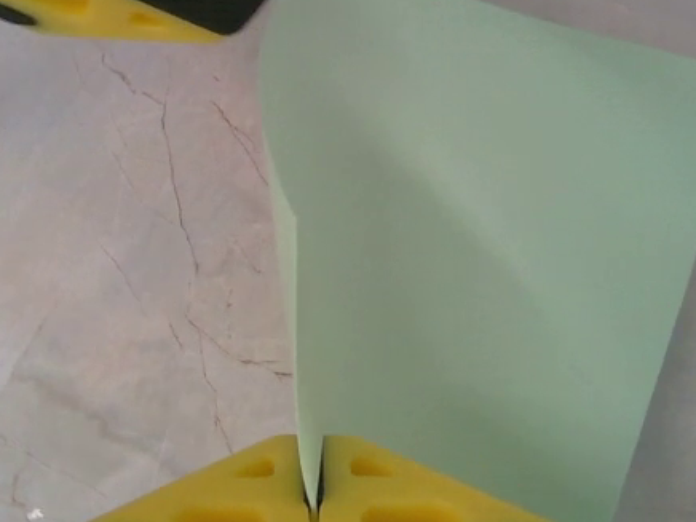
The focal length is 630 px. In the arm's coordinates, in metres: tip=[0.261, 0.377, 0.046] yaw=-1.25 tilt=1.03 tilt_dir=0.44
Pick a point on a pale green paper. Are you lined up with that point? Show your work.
Pale green paper: at (498, 176)
Spot straight below the gripper: (349, 506)
Offset right in the image ≈ 0.039 m
Offset up in the image ≈ 0.071 m
Image right, in the arm's axes = (cos(yaw), sin(yaw)) = (cos(-1.25), sin(-1.25)) = (0.315, -0.949)
Image up, in the arm's axes = (-sin(yaw), cos(yaw)) = (0.949, 0.315)
Move = offset right * image right + offset up * image up = 0.039 * (0.315, -0.949) + 0.071 * (0.949, 0.315) = (0.080, -0.015) m
Target = tip + move = (0.261, 0.377) + (0.080, -0.015) = (0.341, 0.362) m
Distance to move = sqrt(0.080^2 + (-0.015)^2) = 0.081 m
Lined up (within 0.02 m)? 0.081 >= 0.02, so no
